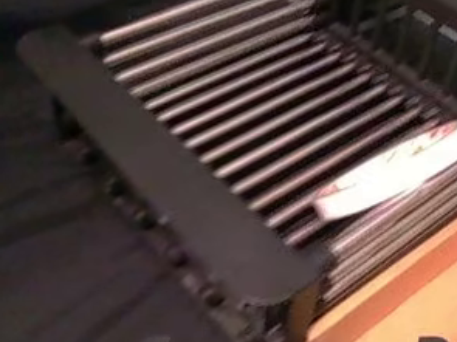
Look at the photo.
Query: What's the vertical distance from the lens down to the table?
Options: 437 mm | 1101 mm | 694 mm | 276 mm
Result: 276 mm
